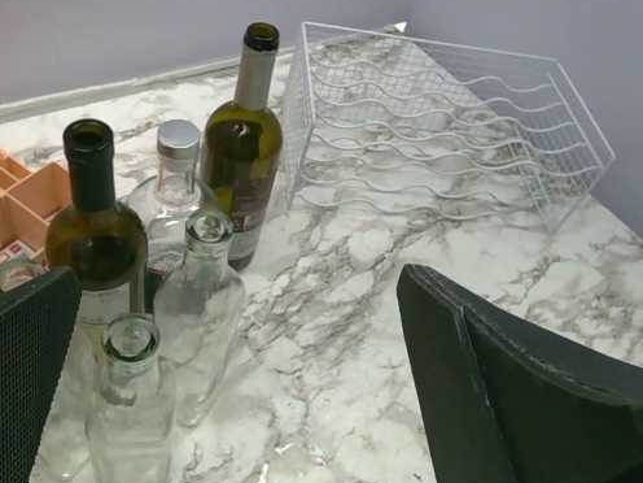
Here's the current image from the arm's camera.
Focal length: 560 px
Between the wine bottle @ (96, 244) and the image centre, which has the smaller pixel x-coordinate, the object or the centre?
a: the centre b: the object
b

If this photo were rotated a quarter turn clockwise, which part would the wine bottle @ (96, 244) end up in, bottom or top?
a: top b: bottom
a

